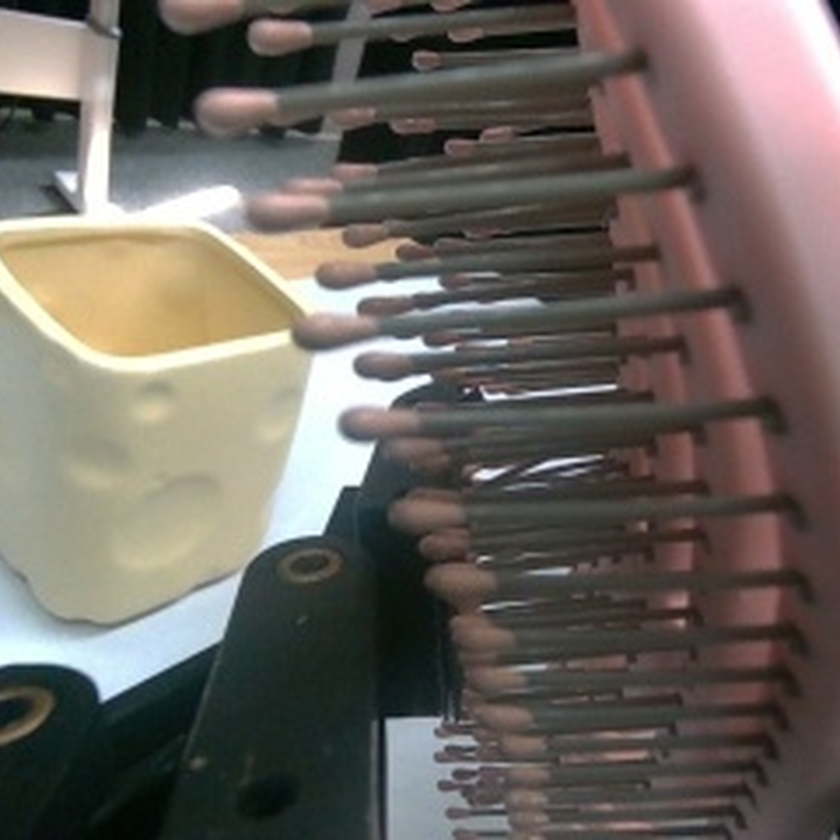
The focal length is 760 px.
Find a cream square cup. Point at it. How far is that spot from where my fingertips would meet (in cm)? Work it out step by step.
Where the fingertips would meet: at (561, 471), depth ≈ 11.4 cm
Cream square cup: at (138, 369), depth ≈ 19.5 cm
Forward = object depth − fingertip depth = 19.5 − 11.4 = 8.1 cm
Right of the fingertips ≈ -10.2 cm
Down from the fingertips ≈ -2.1 cm
Total distance = √(forward² + right² + down²) = √(8.1² + (-10.2)² + (-2.1)²) = 13.2 cm
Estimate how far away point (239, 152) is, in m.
2.30
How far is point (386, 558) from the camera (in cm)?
8.4
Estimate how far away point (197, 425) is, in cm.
21.9
